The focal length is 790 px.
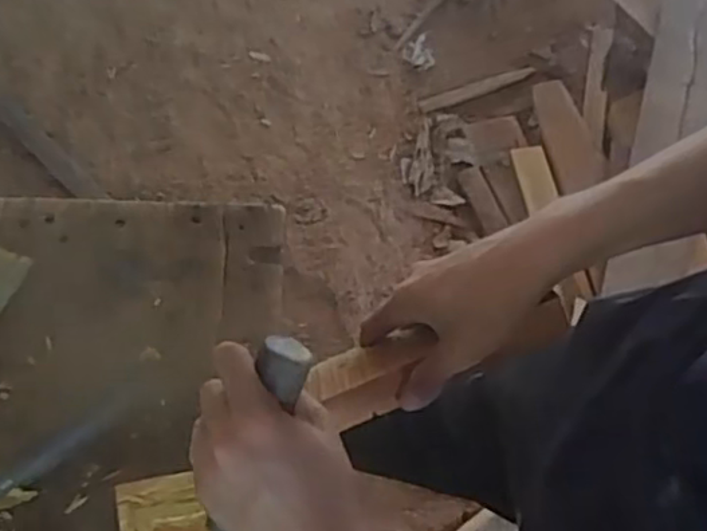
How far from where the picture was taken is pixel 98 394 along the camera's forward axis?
63.4 centimetres

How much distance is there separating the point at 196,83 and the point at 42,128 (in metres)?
0.38

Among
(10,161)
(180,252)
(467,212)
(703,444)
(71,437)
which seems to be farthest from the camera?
(467,212)

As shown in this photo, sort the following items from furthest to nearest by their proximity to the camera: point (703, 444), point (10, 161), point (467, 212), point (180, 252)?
point (467, 212) > point (10, 161) > point (180, 252) > point (703, 444)

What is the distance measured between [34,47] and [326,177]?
30.87 inches

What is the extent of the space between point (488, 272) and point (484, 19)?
183.8cm

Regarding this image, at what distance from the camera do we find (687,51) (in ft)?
6.46

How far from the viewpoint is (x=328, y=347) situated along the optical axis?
1.52m

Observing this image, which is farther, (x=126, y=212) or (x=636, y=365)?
(x=126, y=212)

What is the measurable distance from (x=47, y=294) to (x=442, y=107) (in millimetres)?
1473

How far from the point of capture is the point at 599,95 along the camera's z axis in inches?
79.21

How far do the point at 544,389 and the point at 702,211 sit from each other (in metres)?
0.20

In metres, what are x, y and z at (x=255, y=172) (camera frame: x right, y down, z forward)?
(-0.228, -0.215, 1.826)

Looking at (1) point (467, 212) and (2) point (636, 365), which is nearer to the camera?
(2) point (636, 365)

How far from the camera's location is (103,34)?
1.93 metres

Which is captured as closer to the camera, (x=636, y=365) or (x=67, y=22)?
(x=636, y=365)

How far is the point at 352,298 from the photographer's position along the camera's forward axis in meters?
1.61

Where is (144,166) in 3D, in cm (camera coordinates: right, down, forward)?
(-47.3, -22.3, 176.1)

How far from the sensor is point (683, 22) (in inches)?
79.64

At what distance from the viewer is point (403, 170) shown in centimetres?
186.7

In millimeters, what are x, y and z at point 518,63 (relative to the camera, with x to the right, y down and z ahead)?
(418, -517, 2112)

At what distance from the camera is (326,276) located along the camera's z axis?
1604 millimetres

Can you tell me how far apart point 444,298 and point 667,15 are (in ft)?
5.80
